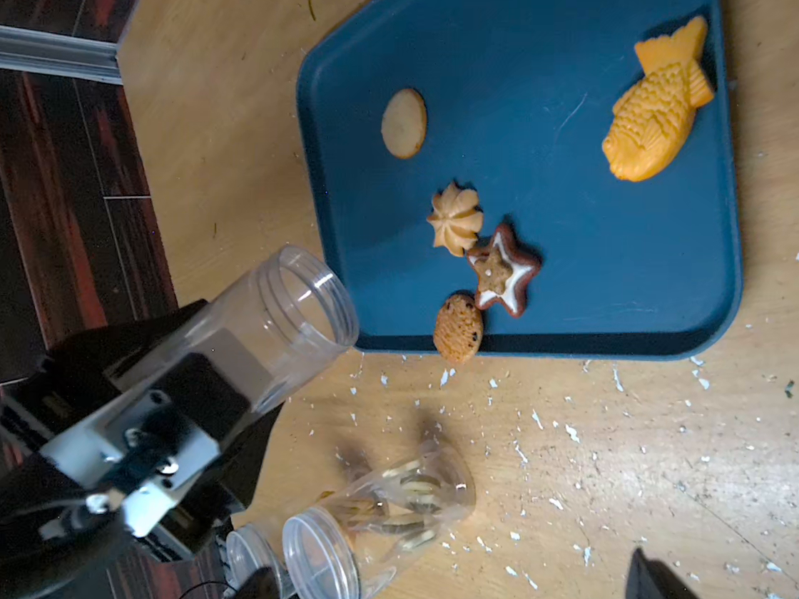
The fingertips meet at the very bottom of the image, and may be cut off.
Query: does the gripper need to shift left to line up with the blue tray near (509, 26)
Result: No
Query: Find the gripper-frame vertical offset from the pointing axis to the blue tray. (Unit: centimeters)
Result: 10.4 up
Query: What is the depth value of the blue tray (centimeters)?
Result: 26.0
